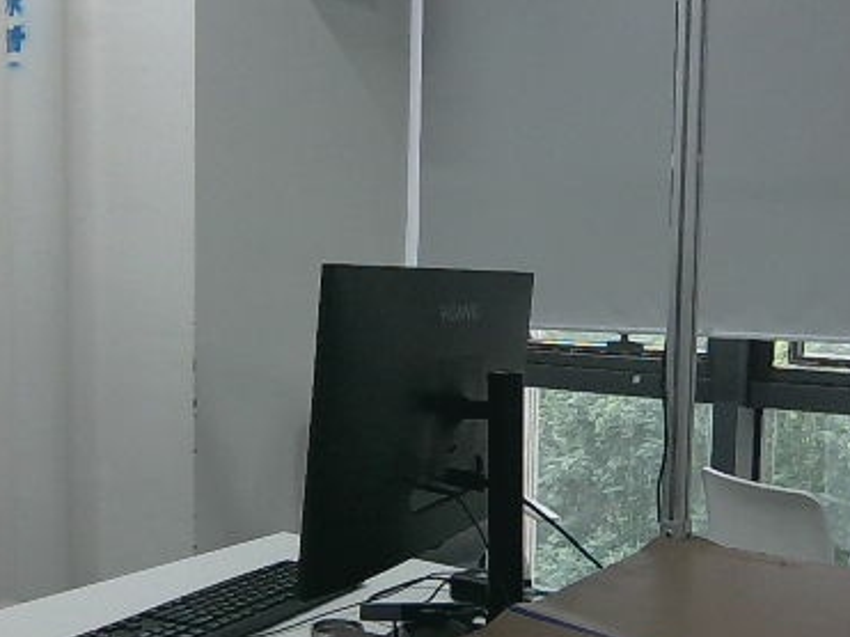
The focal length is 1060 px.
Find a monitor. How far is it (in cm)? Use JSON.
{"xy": [420, 347], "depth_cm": 114.4}
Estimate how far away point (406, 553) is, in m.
1.164
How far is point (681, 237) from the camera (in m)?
1.356
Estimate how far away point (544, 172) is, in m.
2.811
